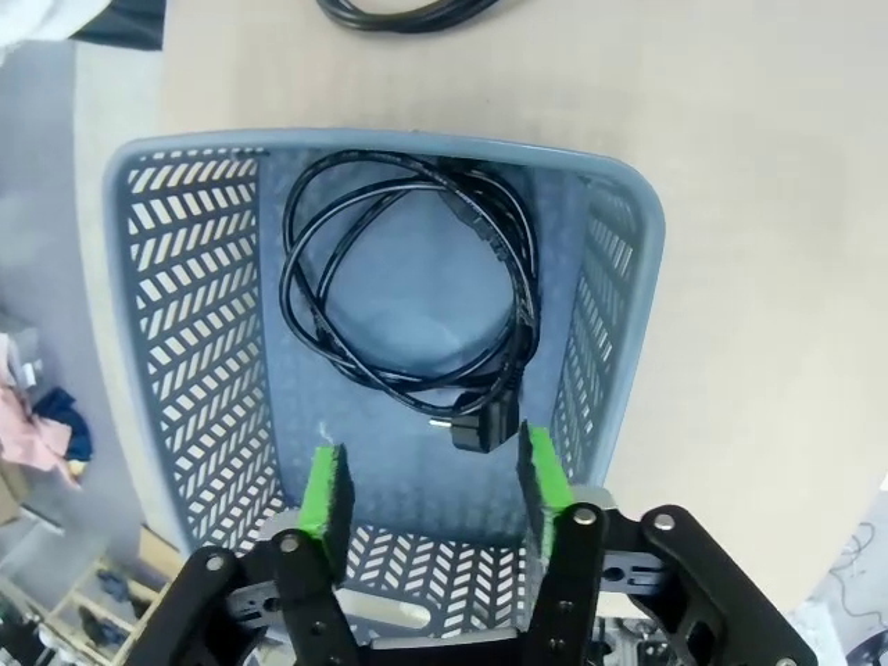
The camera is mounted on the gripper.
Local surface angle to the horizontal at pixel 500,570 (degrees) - 85°
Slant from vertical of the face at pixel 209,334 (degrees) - 3°
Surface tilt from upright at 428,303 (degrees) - 89°
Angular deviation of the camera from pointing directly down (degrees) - 25°
